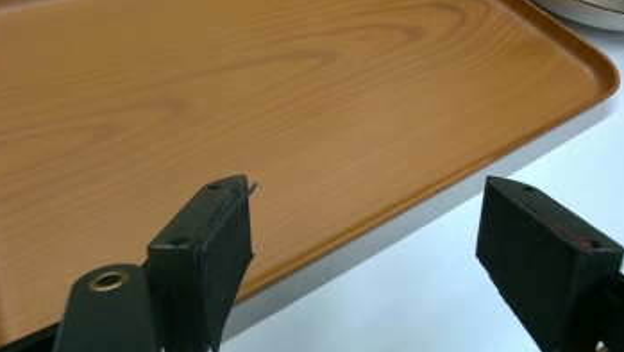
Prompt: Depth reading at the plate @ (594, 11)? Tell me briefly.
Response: Looks like 27 cm.

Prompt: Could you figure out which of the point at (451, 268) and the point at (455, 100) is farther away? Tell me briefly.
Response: The point at (455, 100) is more distant.

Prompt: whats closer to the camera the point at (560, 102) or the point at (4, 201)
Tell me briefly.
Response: The point at (4, 201) is closest.

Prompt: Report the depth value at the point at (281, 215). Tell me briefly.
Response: I'd estimate 19 cm.

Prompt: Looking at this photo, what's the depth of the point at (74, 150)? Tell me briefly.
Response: The point at (74, 150) sits about 21 cm away.

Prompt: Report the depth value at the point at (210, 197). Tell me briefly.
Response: Maybe 9 cm.

